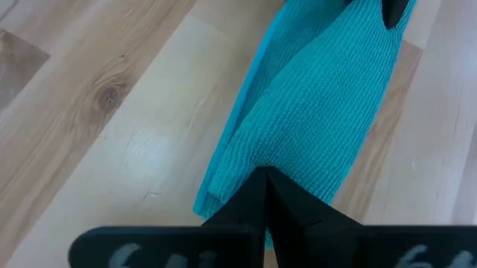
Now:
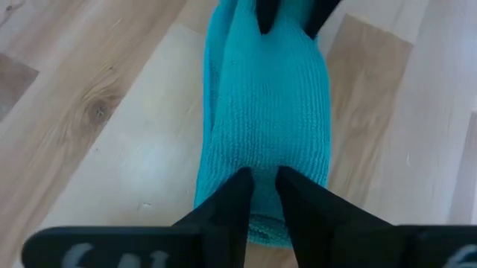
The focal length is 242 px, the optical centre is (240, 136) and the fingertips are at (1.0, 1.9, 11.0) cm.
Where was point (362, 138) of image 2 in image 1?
[371, 138]
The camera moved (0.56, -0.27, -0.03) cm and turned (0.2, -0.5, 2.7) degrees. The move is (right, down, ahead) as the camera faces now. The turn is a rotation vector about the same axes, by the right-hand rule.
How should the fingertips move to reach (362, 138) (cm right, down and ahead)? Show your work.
In image 1: (371, 138)
Lens distortion: small
Without the rotation = (371, 138) rotated by (-0.2, 0.5, -2.7) degrees = (374, 133)
Shift in x = 374 - 362 = 12 px
Pixels from centre = 374 - 240 = 134 px
Depth = (focal length * move right - pixels from centre * move ahead) / shift = (242 * 0.56 - 134 * (-0.03)) / 12 = (135.52 - (-4.02)) / 12 = 139.54 / 12 = 11.6 cm
Right of the camera = (x - centre x) * depth / focal length = (362 - 240) * 11.6 / 242 = 5.8 cm
Down from the camera = (y - centre y) * depth / focal length = (138 - 136) * 11.6 / 242 = 0.1 cm
From the fingertips = (right, down, depth) - fingertips = (5.8, 0.1, 11.6) - (1.0, 1.9, 11.0) = (4.8, -1.8, 0.6) cm
Between the fingers? maybe
